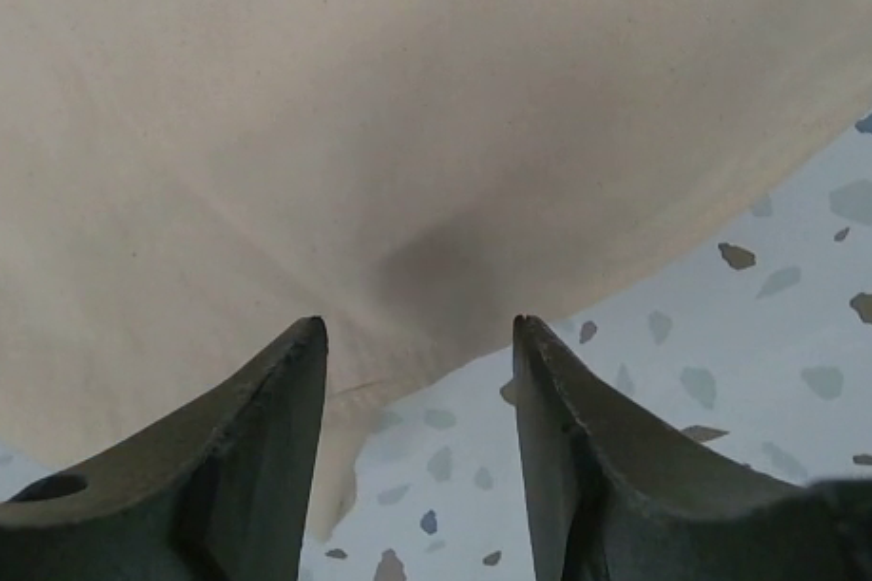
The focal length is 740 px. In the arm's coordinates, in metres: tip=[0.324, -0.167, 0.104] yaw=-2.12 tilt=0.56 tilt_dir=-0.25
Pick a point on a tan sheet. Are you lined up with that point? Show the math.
Tan sheet: at (405, 40)
Spot straight below the gripper: (443, 279)
Gap right in the picture ~ -0.009 m
Gap up in the picture ~ 0.053 m
Picture right, in the arm's axes = (cos(yaw), sin(yaw)) = (cos(-2.12), sin(-2.12)) = (-0.522, -0.853)
Picture up, in the arm's axes = (-sin(yaw), cos(yaw)) = (0.853, -0.522)
Move = gap right * picture right + gap up * picture up = -0.009 * (-0.522, -0.853) + 0.053 * (0.853, -0.522) = (0.050, -0.020) m
Goal = tip + move = (0.324, -0.167) + (0.050, -0.020) = (0.374, -0.187) m
Distance to move = sqrt(0.050**2 + (-0.020)**2) = 0.054 m
Lined up (within 0.02 m)? 0.054 >= 0.02, so no
